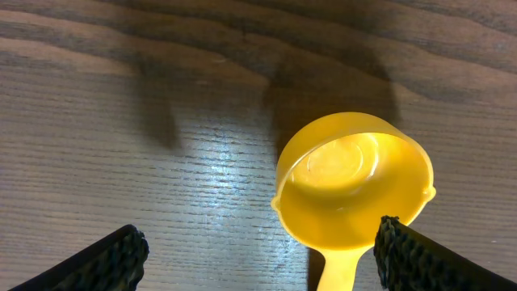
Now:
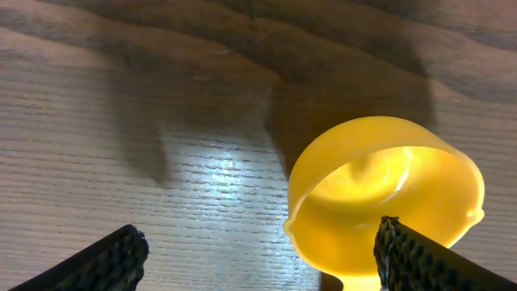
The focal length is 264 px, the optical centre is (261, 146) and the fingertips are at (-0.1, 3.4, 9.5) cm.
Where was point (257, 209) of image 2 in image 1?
[251, 196]
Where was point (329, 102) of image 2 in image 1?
[309, 102]
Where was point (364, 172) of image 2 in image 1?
[341, 161]
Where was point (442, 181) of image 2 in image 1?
[403, 167]
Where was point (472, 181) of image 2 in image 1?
[423, 163]
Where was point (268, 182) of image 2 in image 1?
[260, 171]
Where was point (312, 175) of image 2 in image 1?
[293, 159]
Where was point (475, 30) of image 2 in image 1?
[426, 43]
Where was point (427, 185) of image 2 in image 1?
[392, 171]
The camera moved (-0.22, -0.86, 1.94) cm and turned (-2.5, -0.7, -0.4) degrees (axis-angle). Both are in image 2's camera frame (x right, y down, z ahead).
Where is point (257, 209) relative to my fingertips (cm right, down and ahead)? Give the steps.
Match in image 1: (251, 196)
Lens distortion: small
Without the rotation = (251, 196) rotated by (2.5, 0.7, 0.4) degrees = (254, 184)
Disparity in y = 184 − 209 = -25 px
Pixels from centre = 184 − 146 = 38 px
Depth = (focal length × move down − pixels from centre × move ahead) / disparity = (264 × (-0.86) − 38 × 1.94) / (-25) = (-227.04 − 73.72) / (-25) = -300.76 / (-25) = 12.0 cm
Right of the camera = (x − centre x) × depth / focal length = (257 − 261) × 12.0 / 264 = -0.2 cm
Down from the camera = (y − centre y) × depth / focal length = (209 − 146) × 12.0 / 264 = 2.9 cm
From the fingertips = (right, down, depth) − fingertips = (-0.2, 2.9, 12.0) − (-0.1, 3.4, 9.5) = (-0.1, -0.5, 2.5) cm
Would the fingertips close on that exact spot? no
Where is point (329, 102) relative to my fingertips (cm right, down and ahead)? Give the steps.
Match in image 1: (309, 102)
Lens distortion: small
Without the rotation = (309, 102) rotated by (2.5, 0.7, 0.4) degrees = (313, 90)
Disparity in x = 313 − 329 = -16 px
Pixels from centre = 313 − 261 = 52 px
Depth = (focal length × move right − pixels from centre × move ahead) / disparity = (264 × (-0.22) − 52 × 1.94) / (-16) = (-58.08 − 100.88) / (-16) = -158.96 / (-16) = 9.9 cm
Right of the camera = (x − centre x) × depth / focal length = (329 − 261) × 9.9 / 264 = 2.6 cm
Down from the camera = (y − centre y) × depth / focal length = (102 − 146) × 9.9 / 264 = -1.7 cm
From the fingertips = (right, down, depth) − fingertips = (2.6, -1.7, 9.9) − (-0.1, 3.4, 9.5) = (2.7, -5.1, 0.4) cm
Would the fingertips close on that exact spot? no
